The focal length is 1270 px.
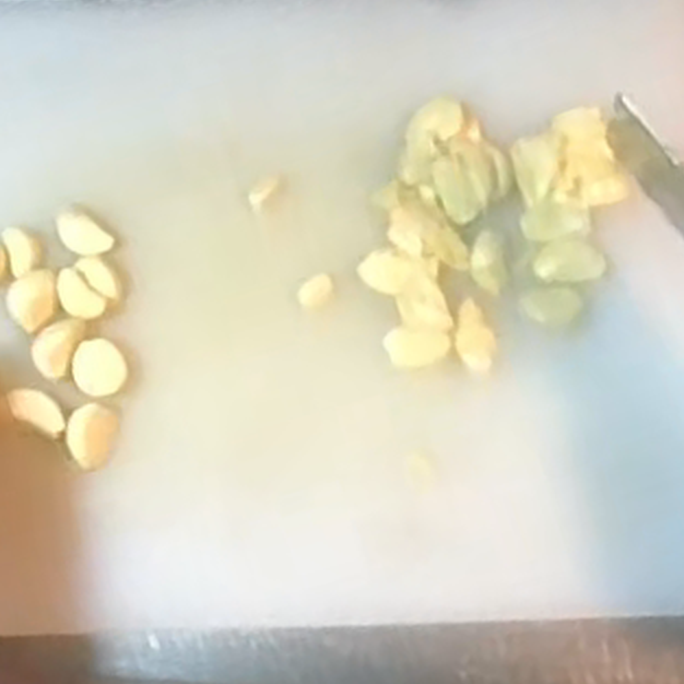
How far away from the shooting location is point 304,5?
615 millimetres

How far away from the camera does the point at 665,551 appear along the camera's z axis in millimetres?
541

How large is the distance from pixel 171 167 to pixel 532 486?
0.716ft

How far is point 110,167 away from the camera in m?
0.590

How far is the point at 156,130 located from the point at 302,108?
0.069m

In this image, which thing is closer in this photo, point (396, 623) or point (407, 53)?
point (396, 623)

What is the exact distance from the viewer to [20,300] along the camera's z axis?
22.31 inches

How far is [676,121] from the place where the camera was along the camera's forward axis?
23.23 inches

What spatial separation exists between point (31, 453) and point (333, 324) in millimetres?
145

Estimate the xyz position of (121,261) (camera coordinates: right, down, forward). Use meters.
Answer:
(-0.100, -0.037, 0.575)

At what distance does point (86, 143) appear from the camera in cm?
59.9

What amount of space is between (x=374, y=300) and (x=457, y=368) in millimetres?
48

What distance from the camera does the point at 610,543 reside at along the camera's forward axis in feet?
1.789

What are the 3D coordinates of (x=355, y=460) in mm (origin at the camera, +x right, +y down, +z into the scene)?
(6, 52, 557)

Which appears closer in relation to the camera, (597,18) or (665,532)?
(665,532)

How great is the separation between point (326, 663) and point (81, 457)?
13.8 cm

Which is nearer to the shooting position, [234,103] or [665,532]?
[665,532]

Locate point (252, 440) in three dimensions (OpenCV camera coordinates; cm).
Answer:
(-3.9, 4.3, 55.8)

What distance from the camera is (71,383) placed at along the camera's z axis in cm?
55.5

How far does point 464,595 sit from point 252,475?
0.345ft

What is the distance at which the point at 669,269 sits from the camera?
1.863 ft
